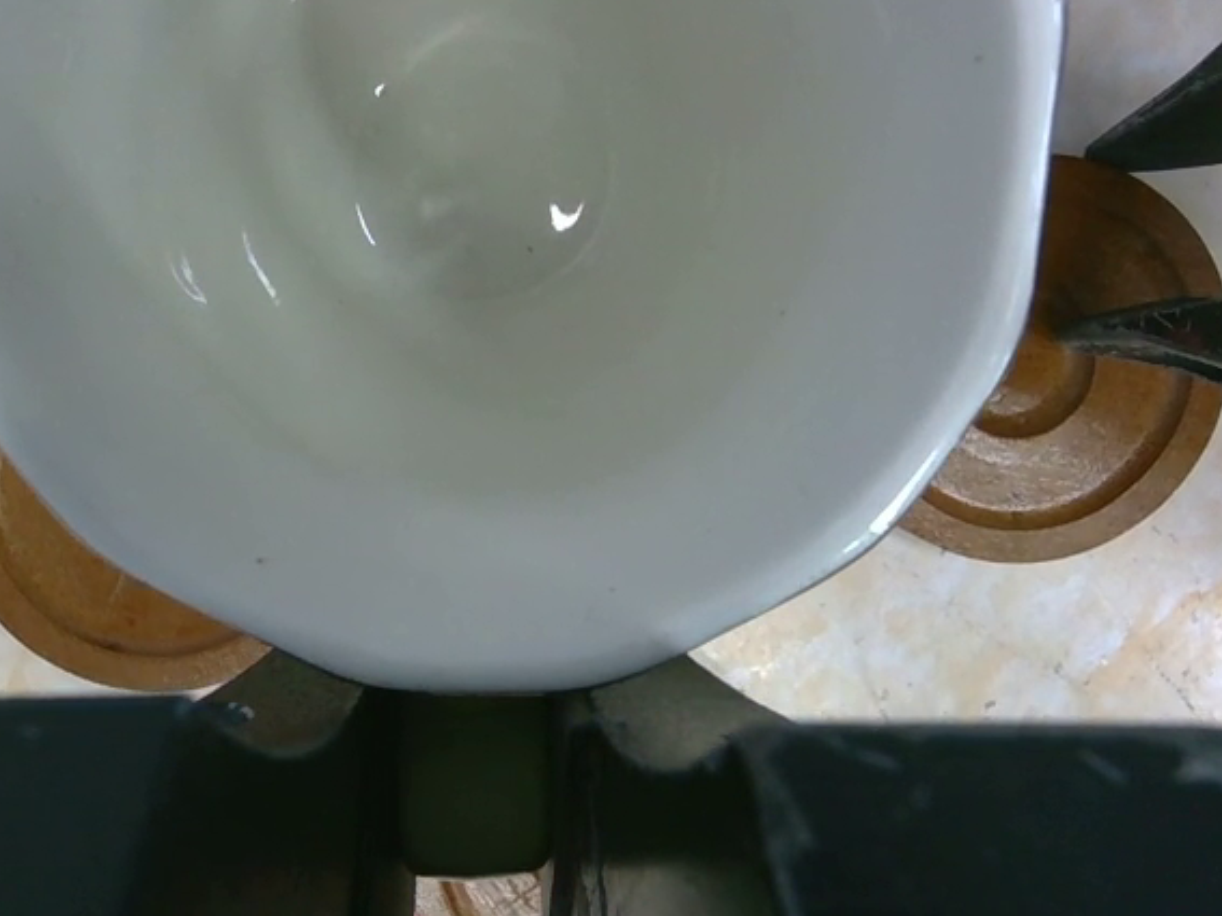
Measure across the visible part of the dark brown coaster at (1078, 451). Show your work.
Real size ≈ 10.2 cm
Edges: (1020, 562), (1172, 205)
Apparent size = √((1172 − 1020)² + (562 − 205)²) = 388 px
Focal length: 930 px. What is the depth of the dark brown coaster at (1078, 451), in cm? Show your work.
Distance = focal length × real size / apparent size = 930 × 10.2 / 388 = 24.4 cm
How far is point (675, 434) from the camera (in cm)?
8.1
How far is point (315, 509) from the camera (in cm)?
8.1
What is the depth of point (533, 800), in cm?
9.2
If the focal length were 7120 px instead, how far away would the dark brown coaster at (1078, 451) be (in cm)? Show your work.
Distance = focal length × real size / apparent size = 7120 × 10.2 / 388 = 187.2 cm
